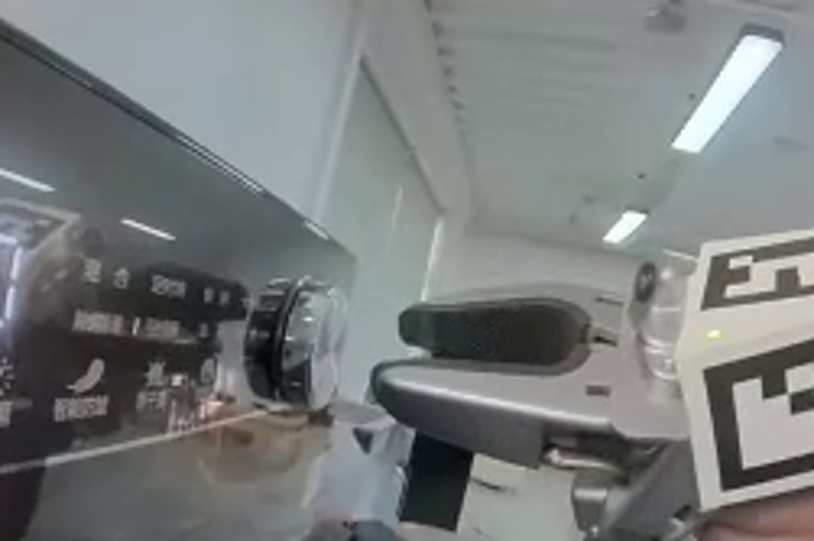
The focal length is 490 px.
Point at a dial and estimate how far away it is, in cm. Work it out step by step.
Position in the image: (296, 319)
Endpoints: (285, 402), (303, 284)
Span in the image = √((303 - 285)² + (402 - 284)²) = 119 px
Physical span ≈ 5.5 cm
Depth = focal length × physical span / span in the image = 490 × 5.5 / 119 = 22.6 cm
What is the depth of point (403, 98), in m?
3.175
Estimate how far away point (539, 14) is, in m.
2.347
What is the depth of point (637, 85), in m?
2.677
